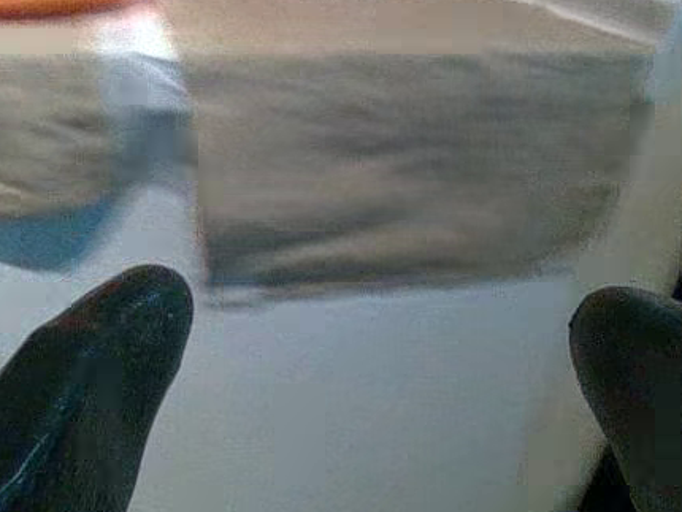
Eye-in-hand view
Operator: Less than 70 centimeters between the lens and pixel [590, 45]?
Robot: yes
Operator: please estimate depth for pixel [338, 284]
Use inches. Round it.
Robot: 20 inches
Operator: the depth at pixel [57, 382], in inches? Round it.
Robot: 3 inches
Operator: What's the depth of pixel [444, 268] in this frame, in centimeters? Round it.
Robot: 52 centimeters
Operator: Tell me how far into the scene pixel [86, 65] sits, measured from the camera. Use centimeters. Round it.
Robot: 35 centimeters
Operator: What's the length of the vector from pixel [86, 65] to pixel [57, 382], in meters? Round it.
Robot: 0.33 meters
